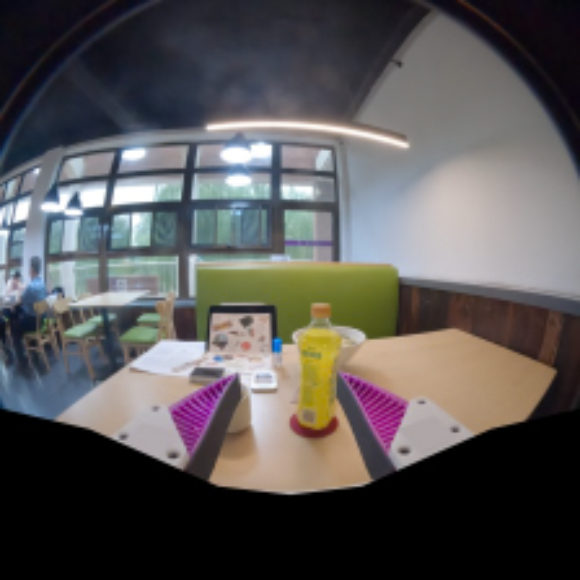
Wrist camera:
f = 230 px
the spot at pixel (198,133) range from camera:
252 centimeters.
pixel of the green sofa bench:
(301,293)
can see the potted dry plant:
0.
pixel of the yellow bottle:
(319,368)
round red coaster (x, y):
(314,433)
